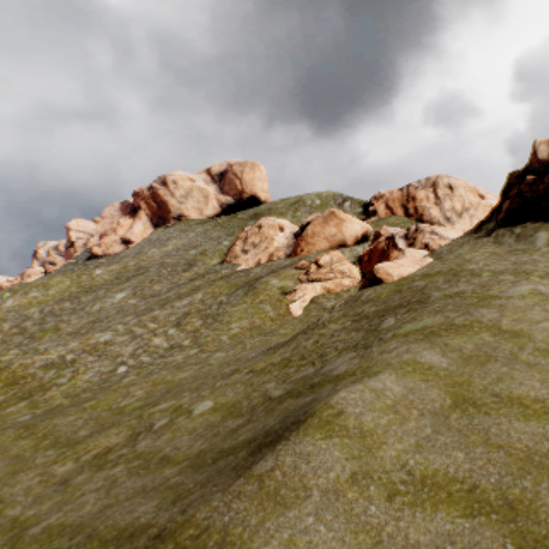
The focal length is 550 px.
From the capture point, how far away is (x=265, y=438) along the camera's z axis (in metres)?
12.1

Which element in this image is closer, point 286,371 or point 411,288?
point 286,371

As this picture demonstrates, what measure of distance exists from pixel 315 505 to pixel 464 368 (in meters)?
5.69

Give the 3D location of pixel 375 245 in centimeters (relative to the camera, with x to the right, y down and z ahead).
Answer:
(1016, -281, 5274)

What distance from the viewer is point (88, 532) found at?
480 inches

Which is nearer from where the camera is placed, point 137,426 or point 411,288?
point 137,426

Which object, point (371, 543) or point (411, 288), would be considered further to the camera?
point (411, 288)

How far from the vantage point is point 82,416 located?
26069 millimetres

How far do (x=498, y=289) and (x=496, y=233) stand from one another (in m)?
9.39

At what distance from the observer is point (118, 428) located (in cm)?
2195

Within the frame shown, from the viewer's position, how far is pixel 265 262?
67332 mm

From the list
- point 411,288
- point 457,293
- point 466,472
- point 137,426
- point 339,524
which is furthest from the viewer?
point 411,288

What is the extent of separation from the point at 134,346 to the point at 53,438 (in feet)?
67.8

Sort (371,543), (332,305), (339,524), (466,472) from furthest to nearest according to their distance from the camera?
(332,305) → (466,472) → (339,524) → (371,543)

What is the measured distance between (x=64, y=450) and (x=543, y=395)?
1741 centimetres

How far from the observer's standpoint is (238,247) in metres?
74.6

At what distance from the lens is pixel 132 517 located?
11.7 meters

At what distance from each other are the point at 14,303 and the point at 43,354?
1274 inches

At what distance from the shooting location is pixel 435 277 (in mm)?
22514

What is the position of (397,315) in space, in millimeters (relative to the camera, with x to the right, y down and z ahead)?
(4642, 1531, 19748)

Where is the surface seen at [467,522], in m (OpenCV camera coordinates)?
(2.78, 3.54, 7.45)

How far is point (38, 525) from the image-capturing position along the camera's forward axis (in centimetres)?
1461

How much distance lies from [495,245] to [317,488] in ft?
64.8
